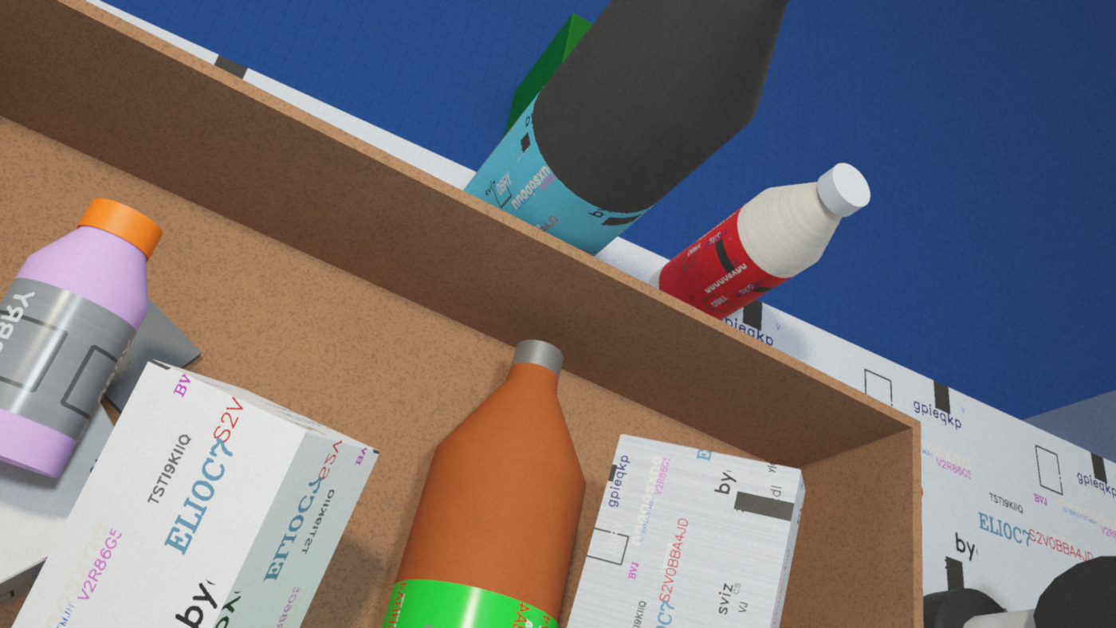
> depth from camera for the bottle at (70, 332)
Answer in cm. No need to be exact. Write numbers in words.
thirty-three centimetres
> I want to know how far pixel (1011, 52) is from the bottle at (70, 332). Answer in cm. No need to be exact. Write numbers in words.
three hundred fifty-five centimetres
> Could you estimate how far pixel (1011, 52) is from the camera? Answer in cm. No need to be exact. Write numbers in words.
three hundred twenty-one centimetres
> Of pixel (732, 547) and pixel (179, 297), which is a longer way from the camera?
pixel (179, 297)
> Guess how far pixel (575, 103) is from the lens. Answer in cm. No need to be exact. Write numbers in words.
forty-two centimetres
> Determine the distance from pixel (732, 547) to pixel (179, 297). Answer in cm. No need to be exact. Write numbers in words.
thirty-three centimetres
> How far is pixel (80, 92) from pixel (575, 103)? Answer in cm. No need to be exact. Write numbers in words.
twenty-six centimetres
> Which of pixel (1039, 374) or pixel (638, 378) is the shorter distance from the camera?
pixel (638, 378)
